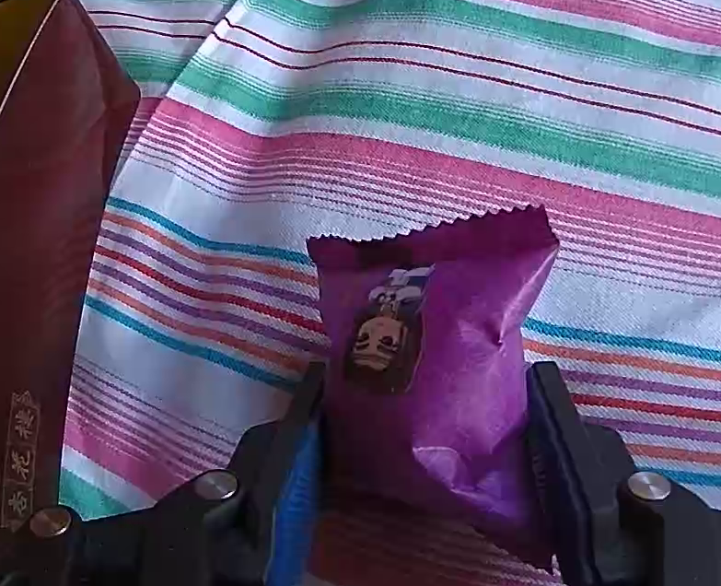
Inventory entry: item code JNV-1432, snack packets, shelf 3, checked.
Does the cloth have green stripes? Yes, it has green stripes among its other colours.
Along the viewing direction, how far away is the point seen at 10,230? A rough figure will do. 12 cm
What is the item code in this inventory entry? JNV-1432
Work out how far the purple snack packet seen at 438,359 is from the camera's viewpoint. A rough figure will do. 9 cm
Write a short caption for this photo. Gripper around a purple packet
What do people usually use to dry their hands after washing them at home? A towel
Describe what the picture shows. A shiny purple packet with a cartoon figure on it sits between two black gripper fingers over a striped cloth, with a dark red package at the left edge.
